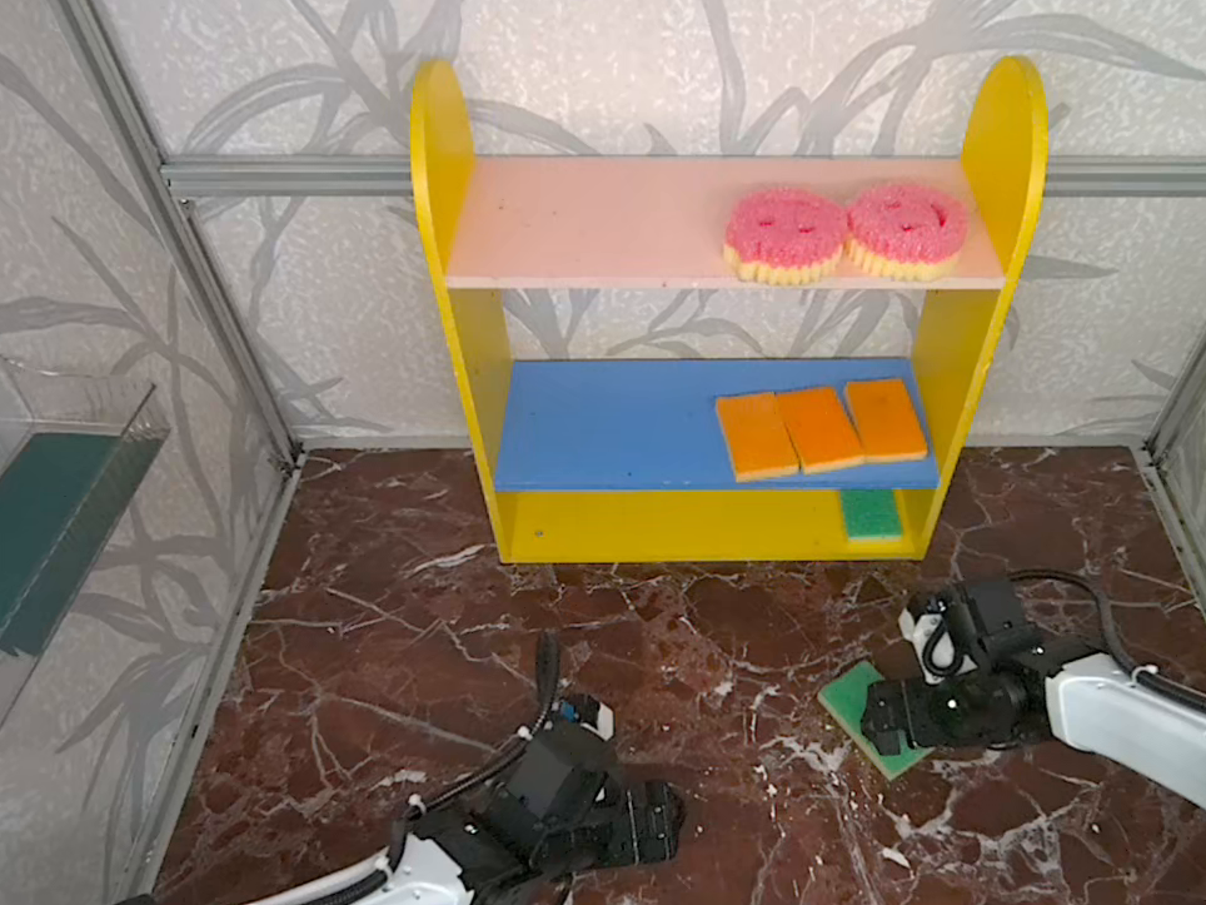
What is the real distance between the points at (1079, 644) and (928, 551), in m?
0.419
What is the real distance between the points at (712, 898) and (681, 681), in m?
0.234
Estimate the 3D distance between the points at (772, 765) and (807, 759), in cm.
3.7
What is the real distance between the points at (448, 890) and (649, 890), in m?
0.325
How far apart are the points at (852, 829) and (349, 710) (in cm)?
54.1
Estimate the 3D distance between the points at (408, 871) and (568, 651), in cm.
46.7
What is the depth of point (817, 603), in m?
1.078
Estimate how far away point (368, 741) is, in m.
0.964
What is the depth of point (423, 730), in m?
0.973
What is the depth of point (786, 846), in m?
0.894
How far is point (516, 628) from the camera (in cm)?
105.4
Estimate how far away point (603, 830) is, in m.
0.764
